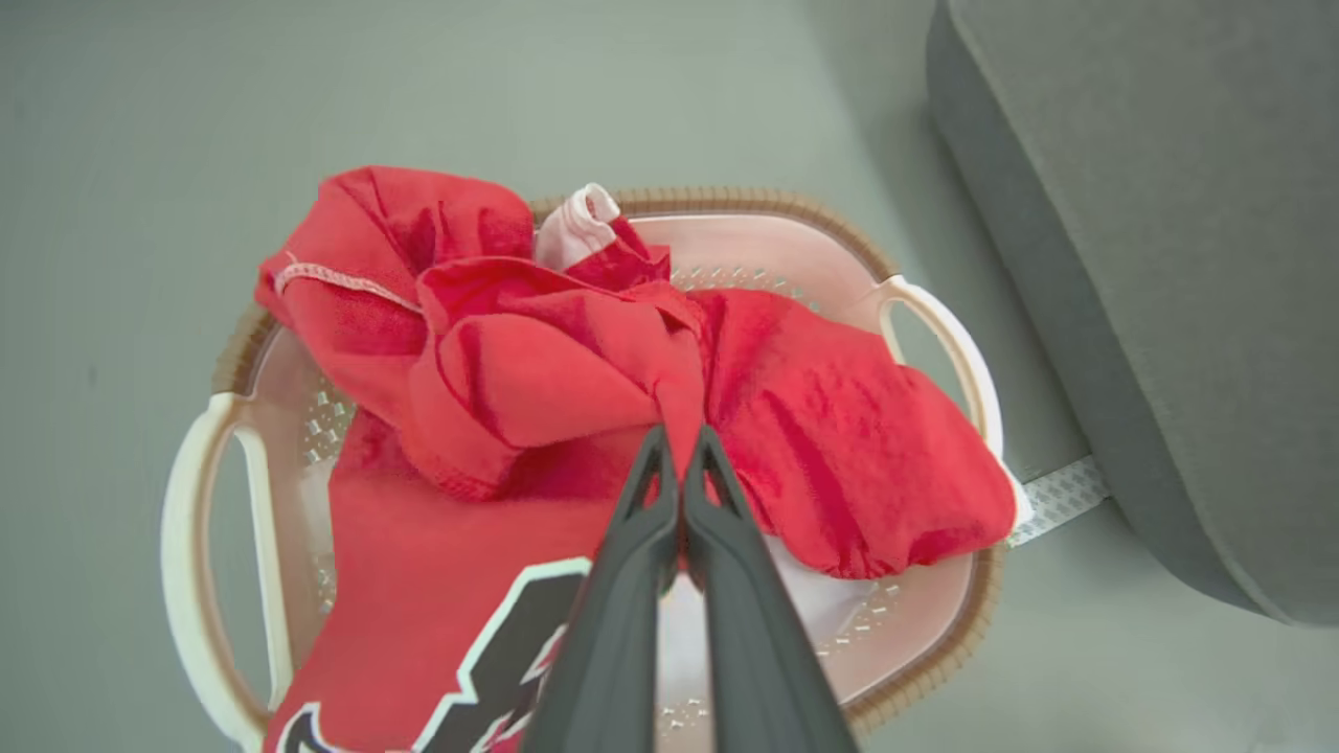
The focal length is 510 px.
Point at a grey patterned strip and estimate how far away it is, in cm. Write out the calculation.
Pixel: (1061, 489)
Edge pixels: (1039, 477), (1061, 525)
Span in pixels = √((1061 - 1039)² + (525 - 477)²) = 53 px
Physical span ≈ 4.4 cm
Depth = focal length × physical span / span in pixels = 510 × 4.4 / 53 = 42.3 cm
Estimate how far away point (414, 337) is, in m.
0.180
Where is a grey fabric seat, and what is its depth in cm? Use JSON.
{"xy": [1151, 231], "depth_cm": 29.8}
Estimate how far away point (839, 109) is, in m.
0.517
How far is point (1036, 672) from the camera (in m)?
0.390
